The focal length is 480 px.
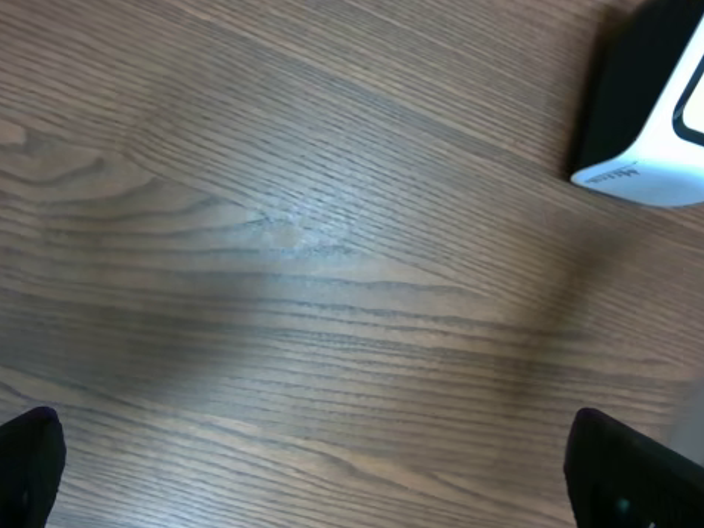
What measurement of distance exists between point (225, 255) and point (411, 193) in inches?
4.72

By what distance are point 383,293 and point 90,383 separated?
177 mm

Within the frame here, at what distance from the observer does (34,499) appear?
3.12 inches

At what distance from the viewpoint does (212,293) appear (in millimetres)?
268

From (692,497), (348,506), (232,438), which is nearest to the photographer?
(692,497)

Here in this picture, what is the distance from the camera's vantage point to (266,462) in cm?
28.5

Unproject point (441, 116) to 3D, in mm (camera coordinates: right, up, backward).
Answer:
(55, 92, -304)

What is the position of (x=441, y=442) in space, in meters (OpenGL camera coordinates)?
(0.058, -0.118, -0.322)

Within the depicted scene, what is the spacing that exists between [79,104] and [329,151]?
0.452 feet

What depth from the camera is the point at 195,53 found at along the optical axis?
10.08 inches

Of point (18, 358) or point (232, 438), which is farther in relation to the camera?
point (232, 438)

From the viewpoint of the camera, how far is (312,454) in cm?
29.4

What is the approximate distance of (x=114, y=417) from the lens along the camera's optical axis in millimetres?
256

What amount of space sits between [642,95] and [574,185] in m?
0.071

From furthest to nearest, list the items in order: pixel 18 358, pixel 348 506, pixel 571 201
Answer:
1. pixel 571 201
2. pixel 348 506
3. pixel 18 358

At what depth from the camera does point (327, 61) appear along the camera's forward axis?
0.279m

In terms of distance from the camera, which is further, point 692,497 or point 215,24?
point 215,24

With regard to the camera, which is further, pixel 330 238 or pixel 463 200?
pixel 463 200

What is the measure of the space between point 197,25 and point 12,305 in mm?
180

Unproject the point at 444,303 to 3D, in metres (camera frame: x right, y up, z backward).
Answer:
(0.058, -0.026, -0.314)

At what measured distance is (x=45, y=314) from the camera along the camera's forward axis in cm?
24.1

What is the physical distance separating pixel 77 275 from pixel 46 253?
0.019m

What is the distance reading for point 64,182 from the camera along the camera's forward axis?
0.240 metres
